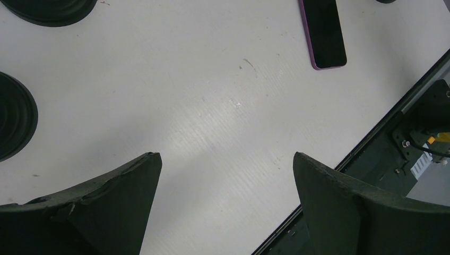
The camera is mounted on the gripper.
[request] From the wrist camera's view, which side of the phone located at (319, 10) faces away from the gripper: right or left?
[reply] right
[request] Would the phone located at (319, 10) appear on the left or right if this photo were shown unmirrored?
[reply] right
